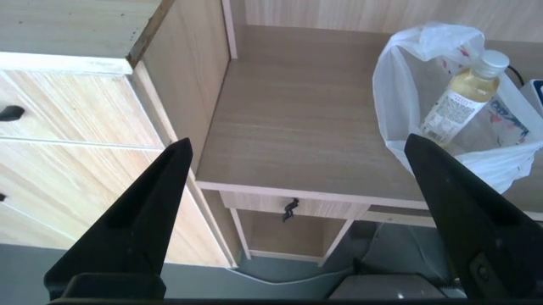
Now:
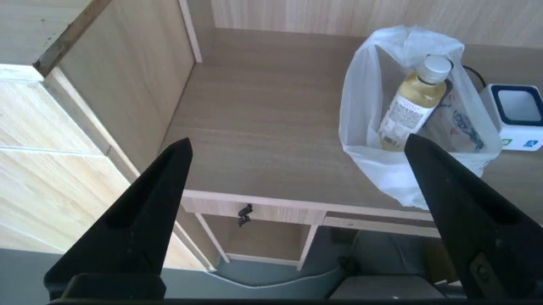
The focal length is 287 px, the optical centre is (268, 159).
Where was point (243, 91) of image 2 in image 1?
[280, 88]
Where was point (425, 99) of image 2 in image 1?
[478, 94]
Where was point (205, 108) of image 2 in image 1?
[245, 104]
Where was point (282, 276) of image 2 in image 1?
[303, 272]
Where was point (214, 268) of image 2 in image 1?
[236, 265]
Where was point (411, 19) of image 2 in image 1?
[444, 15]
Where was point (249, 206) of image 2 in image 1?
[296, 200]
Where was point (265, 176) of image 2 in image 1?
[312, 171]
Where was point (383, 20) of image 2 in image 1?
[415, 17]
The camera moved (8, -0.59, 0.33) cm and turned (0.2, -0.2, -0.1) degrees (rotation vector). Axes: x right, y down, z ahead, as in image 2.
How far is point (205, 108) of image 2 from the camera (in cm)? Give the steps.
Match in image 1: (245, 104)
Lens distortion: small
Corrected for the turn = (245, 104) rotated by (-0.2, 0.2, 0.1) degrees = (246, 105)
Shift in x = 246 - 205 = 41 px
Pixels from centre = 246 - 268 = -22 px
Depth = (focal length × move right - pixels from centre × move ahead) / shift = (287 × 8 - (-22) × 0.33) / 41 = (2296 - (-7.26)) / 41 = 2303.26 / 41 = 56.2 cm
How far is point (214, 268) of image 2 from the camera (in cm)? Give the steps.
Match in image 1: (236, 265)
Lens distortion: small
Corrected for the turn = (236, 265) rotated by (-0.2, 0.2, 0.1) degrees = (237, 266)
Shift in x = 237 - 214 = 23 px
Pixels from centre = 237 - 268 = -31 px
Depth = (focal length × move right - pixels from centre × move ahead) / shift = (287 × 8 - (-31) × 0.33) / 23 = (2296 - (-10.23)) / 23 = 2306.23 / 23 = 100.3 cm
